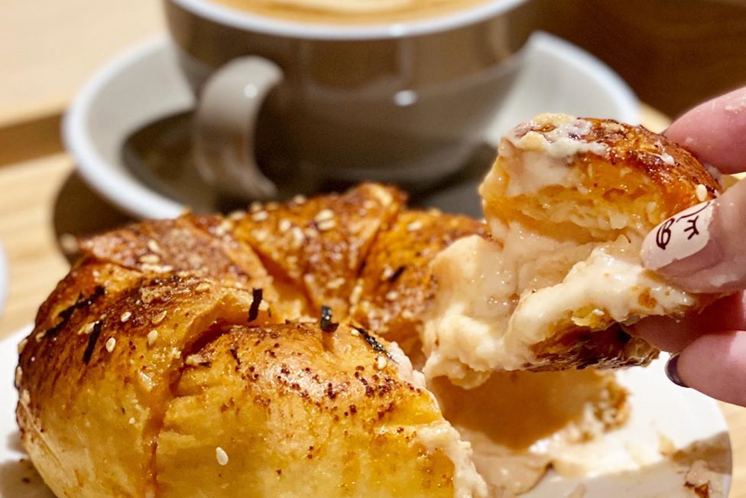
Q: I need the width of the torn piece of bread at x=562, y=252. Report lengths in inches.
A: about 2.3 inches
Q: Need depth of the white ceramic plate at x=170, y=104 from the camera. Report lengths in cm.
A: about 53.4 centimeters
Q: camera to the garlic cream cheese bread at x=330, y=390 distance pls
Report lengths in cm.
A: about 32.3 centimeters
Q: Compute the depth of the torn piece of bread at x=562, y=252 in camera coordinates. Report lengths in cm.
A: about 33.6 centimeters
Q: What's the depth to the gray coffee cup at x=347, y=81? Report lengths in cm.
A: about 46.7 centimeters
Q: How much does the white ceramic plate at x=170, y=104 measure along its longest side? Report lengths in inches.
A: about 6.4 inches
